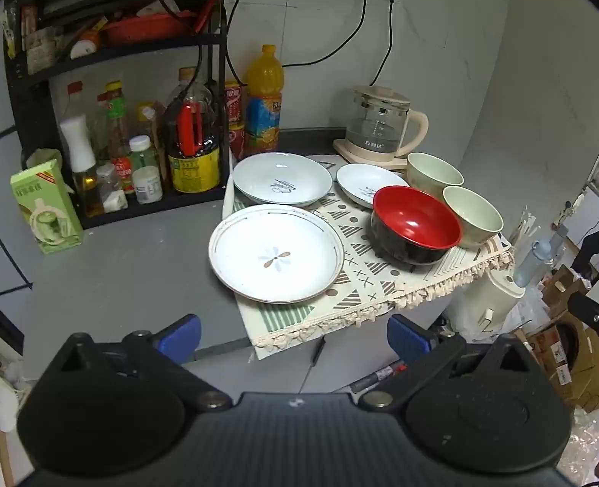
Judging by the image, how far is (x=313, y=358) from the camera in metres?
0.54

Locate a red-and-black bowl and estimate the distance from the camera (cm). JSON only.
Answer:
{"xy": [414, 223], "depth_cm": 51.1}

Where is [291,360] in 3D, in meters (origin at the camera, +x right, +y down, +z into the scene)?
(-0.015, 0.219, 0.499)

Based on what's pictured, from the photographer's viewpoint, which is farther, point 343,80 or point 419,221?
point 343,80

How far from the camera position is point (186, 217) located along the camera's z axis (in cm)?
49.4

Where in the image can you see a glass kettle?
(378, 124)

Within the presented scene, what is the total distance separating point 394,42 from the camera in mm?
644

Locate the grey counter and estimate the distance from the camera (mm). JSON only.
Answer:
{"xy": [127, 269], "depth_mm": 391}

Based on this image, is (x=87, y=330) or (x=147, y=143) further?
(x=147, y=143)

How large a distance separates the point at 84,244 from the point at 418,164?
0.78m

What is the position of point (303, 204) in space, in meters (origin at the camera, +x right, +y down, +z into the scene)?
(0.008, -0.072, 0.512)

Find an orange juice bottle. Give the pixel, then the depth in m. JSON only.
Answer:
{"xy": [263, 98], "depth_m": 0.556}

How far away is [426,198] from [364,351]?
38.7cm

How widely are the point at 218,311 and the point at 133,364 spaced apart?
301mm

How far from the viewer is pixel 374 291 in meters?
0.41

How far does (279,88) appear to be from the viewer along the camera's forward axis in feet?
1.84

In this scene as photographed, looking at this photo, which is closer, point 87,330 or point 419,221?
point 87,330

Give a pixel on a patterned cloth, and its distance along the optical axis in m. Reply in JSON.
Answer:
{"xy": [359, 277], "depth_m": 0.426}

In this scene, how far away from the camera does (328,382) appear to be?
707 millimetres

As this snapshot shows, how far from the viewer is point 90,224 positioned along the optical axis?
1.444 ft

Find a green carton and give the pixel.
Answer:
[45,206]

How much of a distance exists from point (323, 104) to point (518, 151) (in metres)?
0.87

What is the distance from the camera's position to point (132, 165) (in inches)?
17.74
